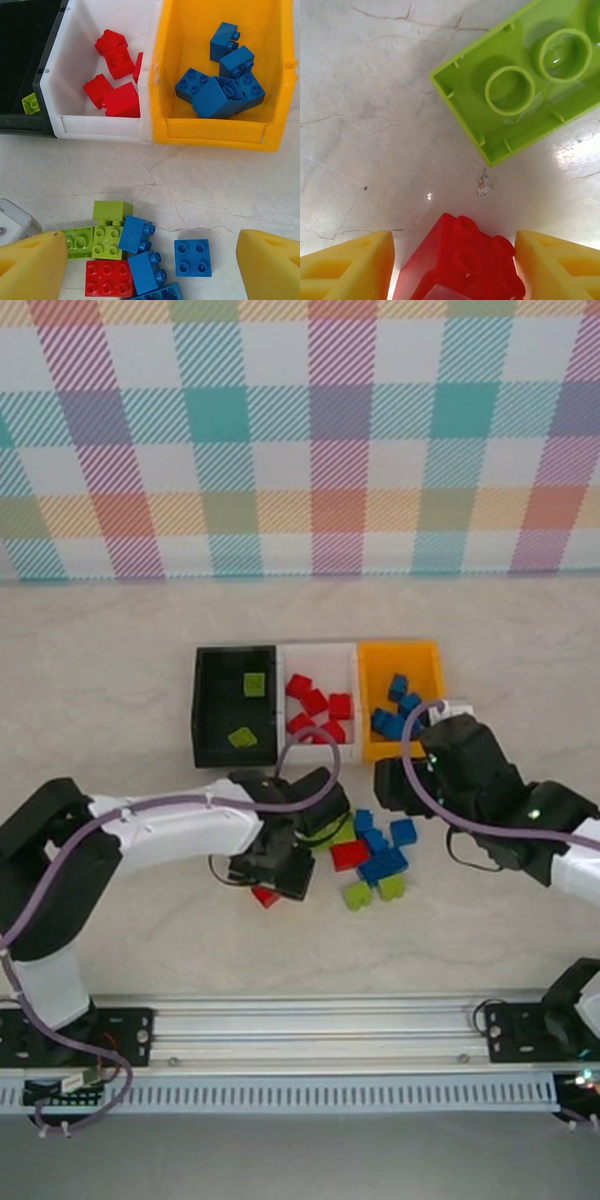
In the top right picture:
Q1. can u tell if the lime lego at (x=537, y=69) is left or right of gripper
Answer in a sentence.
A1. In the photo, the lime lego at (x=537, y=69) is found to the right of the gripper.

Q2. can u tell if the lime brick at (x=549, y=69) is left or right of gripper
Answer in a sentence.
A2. In the photo, the lime brick at (x=549, y=69) is found to the right of the gripper.

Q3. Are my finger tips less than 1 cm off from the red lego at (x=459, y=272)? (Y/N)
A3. N.

